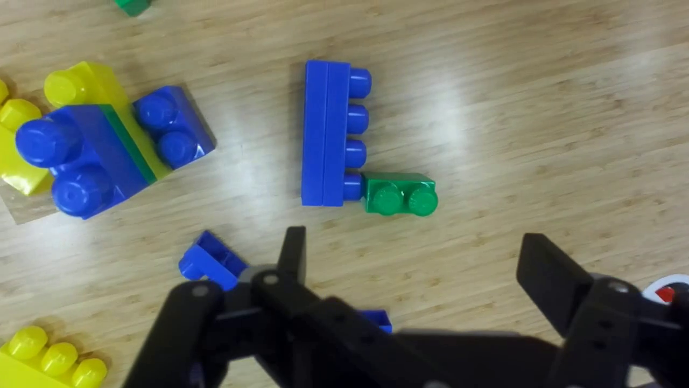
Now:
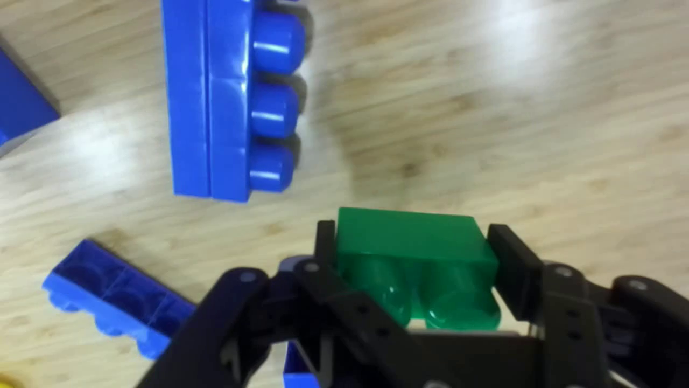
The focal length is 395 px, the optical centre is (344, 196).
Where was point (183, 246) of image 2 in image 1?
[268, 236]
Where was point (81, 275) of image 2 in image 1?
[208, 249]
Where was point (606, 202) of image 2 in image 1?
[517, 207]
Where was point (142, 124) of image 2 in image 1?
[263, 155]
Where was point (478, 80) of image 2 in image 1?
[446, 137]
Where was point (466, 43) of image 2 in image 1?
[440, 118]
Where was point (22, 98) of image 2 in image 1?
[204, 136]
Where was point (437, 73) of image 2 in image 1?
[426, 132]
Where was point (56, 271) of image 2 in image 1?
[197, 244]
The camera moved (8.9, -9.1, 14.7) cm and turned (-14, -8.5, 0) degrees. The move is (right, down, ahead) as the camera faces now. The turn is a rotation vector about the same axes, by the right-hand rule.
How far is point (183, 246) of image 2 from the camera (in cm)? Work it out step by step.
Match in image 1: (268, 236)
Lens distortion: small
Corrected for the turn = (268, 236) rotated by (14, 8.5, 0) degrees = (328, 139)
Shift in x = 328 - 183 = 145 px
Pixels from centre = 328 - 344 = -16 px
Depth = (focal length * move right - pixels from centre * move ahead) / shift = (395 * 8.9 - (-16) * 14.7) / 145 = (3515.5 - (-235.2)) / 145 = 3750.7 / 145 = 25.9 cm
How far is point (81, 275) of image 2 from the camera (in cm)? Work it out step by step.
Match in image 1: (208, 249)
Lens distortion: small
Corrected for the turn = (208, 249) rotated by (14, 8.5, 0) degrees = (271, 152)
Shift in x = 271 - 81 = 190 px
Pixels from centre = 271 - 344 = -73 px
Depth = (focal length * move right - pixels from centre * move ahead) / shift = (395 * 8.9 - (-73) * 14.7) / 190 = (3515.5 - (-1073.1)) / 190 = 4588.6 / 190 = 24.2 cm
